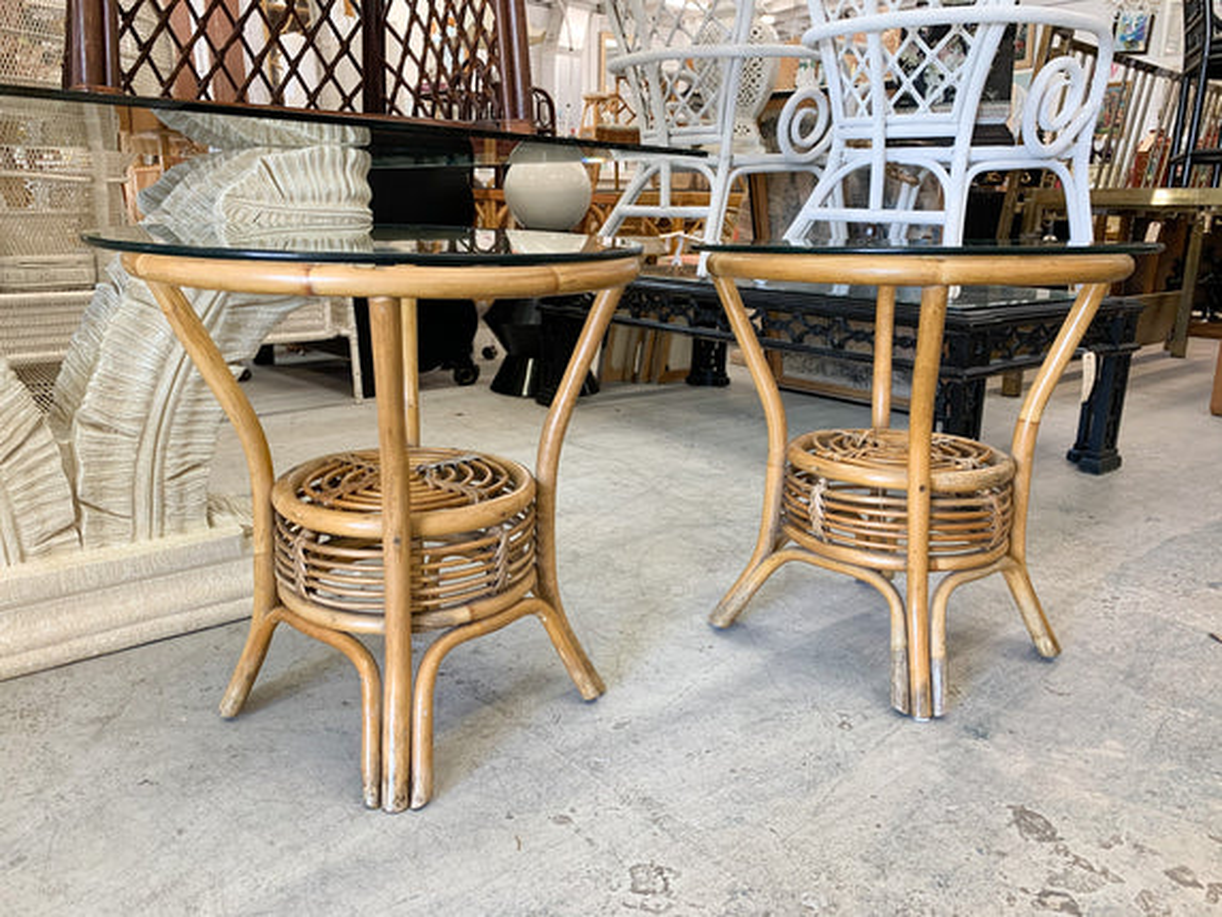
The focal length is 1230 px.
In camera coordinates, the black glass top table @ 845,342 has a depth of 242cm.
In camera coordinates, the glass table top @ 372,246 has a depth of 123cm.
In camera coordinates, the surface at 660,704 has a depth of 149cm.
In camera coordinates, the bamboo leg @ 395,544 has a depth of 124cm.
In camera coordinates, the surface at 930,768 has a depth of 136cm.
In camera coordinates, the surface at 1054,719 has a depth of 146cm.
